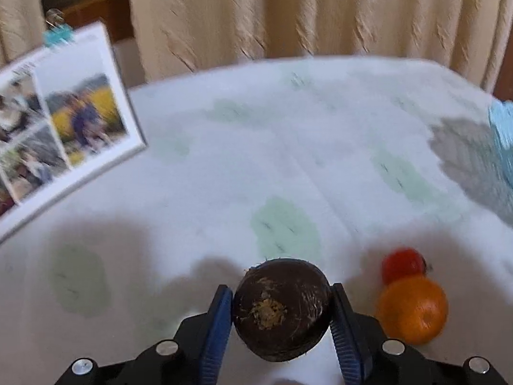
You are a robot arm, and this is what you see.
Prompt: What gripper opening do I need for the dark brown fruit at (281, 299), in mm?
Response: about 37 mm

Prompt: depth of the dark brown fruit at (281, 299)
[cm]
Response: about 10.6 cm

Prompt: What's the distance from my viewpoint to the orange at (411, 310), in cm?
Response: about 12.9 cm

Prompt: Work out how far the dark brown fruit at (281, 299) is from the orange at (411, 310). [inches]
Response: about 2.8 in

